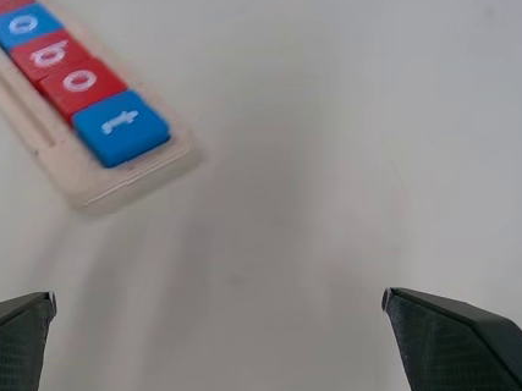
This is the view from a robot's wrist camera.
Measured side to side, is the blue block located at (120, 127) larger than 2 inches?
no
